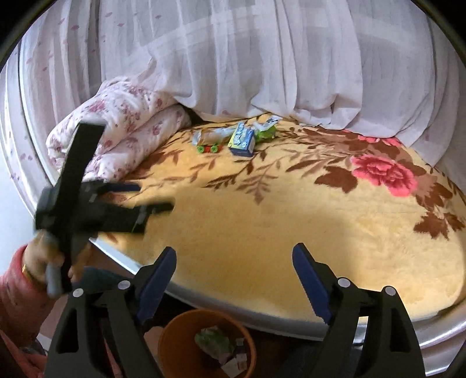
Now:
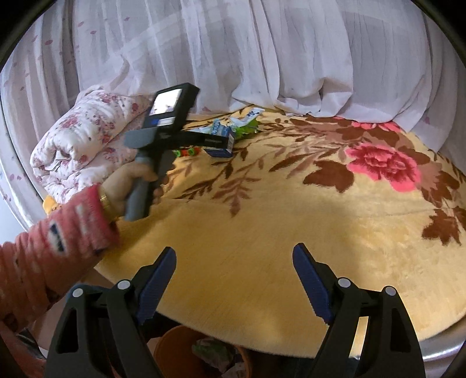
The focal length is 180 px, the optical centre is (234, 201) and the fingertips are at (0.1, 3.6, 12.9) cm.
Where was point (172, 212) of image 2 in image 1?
[200, 198]
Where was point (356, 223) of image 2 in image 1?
[358, 216]
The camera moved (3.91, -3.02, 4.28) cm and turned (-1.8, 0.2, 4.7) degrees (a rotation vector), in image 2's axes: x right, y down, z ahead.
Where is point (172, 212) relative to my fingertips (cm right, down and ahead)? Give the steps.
Same point in image 1: (200, 198)
Lens distortion: too large to triangulate
Depth ≈ 29.1 cm
Right of the camera ≈ -10.5 cm
Down from the camera ≈ 1.8 cm
From the fingertips = (right, down, depth) - fingertips = (-10.5, 1.8, 29.1) - (0.1, 3.6, 12.9) = (-10.6, -1.8, 16.2) cm
Between the fingers? no
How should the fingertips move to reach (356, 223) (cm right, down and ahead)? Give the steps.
Same point in image 1: (358, 216)
Lens distortion: too large to triangulate
Depth ≈ 20.0 cm
Right of the camera ≈ 16.3 cm
Down from the camera ≈ 2.9 cm
From the fingertips = (right, down, depth) - fingertips = (16.3, 2.9, 20.0) - (0.1, 3.6, 12.9) = (16.2, -0.7, 7.1) cm
Between the fingers? no
